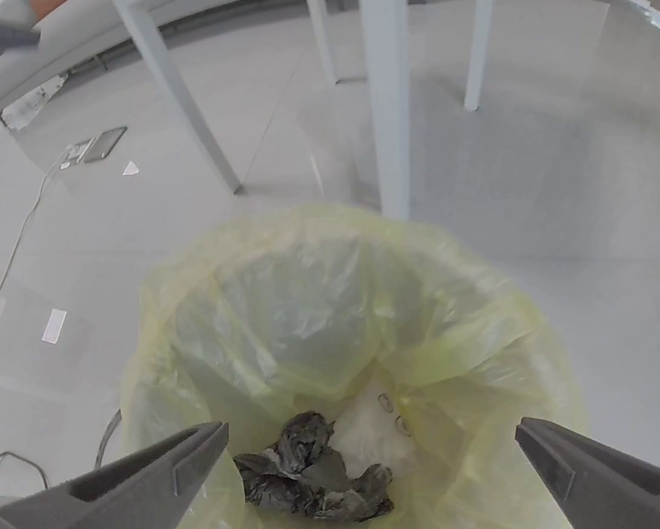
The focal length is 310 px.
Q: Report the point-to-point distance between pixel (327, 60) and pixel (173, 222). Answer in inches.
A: My estimate is 19.3 in.
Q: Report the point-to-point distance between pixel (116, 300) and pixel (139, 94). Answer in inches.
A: My estimate is 34.9 in.
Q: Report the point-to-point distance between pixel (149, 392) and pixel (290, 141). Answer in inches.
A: My estimate is 22.4 in.
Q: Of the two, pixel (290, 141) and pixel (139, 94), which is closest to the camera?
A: That's pixel (290, 141).
